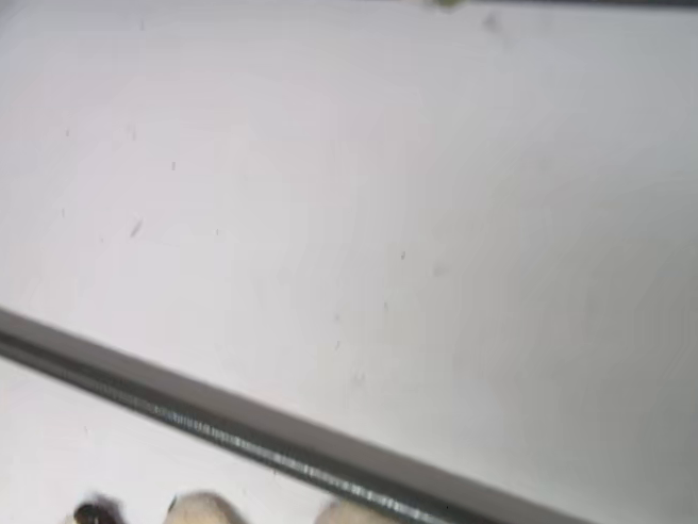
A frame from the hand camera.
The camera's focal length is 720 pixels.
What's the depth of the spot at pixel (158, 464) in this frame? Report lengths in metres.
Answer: The spot at pixel (158, 464) sits about 0.289 metres away.
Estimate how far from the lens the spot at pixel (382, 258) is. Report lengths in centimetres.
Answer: Around 29.9 centimetres.
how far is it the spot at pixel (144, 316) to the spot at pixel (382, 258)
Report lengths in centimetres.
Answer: I get 10.6 centimetres.
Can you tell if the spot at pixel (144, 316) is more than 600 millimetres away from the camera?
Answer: No
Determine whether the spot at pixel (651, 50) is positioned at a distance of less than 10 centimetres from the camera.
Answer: No
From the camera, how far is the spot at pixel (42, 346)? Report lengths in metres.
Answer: Estimated at 0.320 metres.
